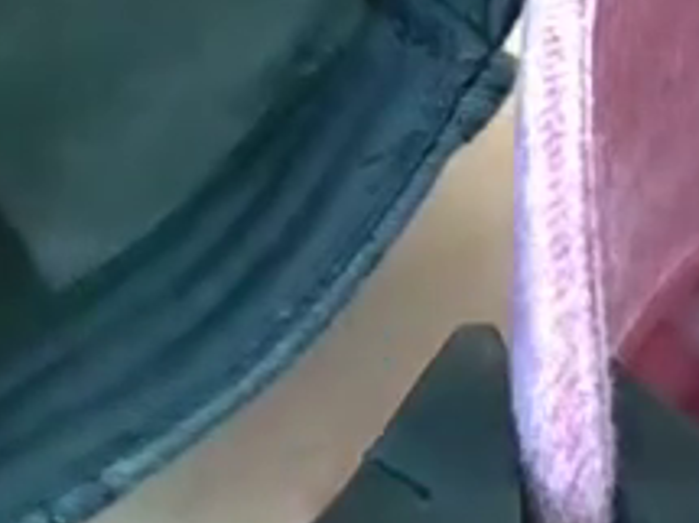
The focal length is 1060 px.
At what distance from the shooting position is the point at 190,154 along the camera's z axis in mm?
138

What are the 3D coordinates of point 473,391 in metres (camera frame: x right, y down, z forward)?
(0.011, 0.011, 0.090)

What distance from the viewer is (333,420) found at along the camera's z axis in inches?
6.17

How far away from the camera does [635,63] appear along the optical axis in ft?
0.396

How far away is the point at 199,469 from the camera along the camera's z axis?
14.9 cm

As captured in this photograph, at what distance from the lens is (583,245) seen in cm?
8.2

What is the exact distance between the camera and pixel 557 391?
7.9cm

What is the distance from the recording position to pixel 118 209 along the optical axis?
0.135 metres

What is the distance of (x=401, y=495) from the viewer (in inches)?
2.81

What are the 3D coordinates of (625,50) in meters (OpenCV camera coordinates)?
(0.031, -0.024, 0.116)

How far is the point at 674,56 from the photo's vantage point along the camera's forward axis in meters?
0.127
